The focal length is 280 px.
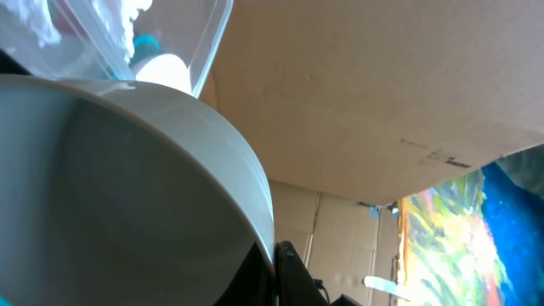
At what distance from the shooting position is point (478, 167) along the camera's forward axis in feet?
2.518

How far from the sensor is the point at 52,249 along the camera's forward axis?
4.75 inches

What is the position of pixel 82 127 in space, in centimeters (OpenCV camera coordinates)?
(-8.7, -1.2, 12.5)

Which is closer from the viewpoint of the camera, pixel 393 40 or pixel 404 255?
pixel 393 40

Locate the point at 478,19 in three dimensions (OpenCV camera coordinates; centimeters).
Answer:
(30.7, -20.3, 41.1)

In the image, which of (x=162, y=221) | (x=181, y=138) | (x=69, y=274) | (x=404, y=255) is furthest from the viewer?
(x=404, y=255)

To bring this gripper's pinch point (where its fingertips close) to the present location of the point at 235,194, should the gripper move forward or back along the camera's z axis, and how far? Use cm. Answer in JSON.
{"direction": "back", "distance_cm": 2.3}

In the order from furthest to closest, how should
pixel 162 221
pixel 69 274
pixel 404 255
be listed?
1. pixel 404 255
2. pixel 162 221
3. pixel 69 274

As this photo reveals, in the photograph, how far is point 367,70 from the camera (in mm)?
555

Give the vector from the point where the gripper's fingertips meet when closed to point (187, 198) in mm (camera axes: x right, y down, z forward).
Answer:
(-44, -11, 48)

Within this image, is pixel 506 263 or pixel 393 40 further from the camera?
pixel 506 263

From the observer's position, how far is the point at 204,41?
266 mm

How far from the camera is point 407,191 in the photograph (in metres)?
1.012

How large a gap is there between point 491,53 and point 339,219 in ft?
3.023

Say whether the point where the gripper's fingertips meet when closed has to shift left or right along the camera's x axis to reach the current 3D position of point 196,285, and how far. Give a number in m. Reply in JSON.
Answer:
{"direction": "left", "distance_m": 0.038}

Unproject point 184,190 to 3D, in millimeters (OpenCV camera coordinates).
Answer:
(-46, 19, 142)

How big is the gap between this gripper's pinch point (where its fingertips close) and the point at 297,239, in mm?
1169

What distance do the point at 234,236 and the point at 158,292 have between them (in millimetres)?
47

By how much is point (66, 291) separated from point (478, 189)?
1707 mm

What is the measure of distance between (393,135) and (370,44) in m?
0.305

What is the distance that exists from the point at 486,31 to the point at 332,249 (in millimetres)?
990

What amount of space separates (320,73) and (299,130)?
0.803 ft

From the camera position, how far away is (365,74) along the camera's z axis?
564mm

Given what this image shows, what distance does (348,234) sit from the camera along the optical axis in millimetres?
1227

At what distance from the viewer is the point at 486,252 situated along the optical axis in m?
1.284

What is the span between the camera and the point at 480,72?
494mm
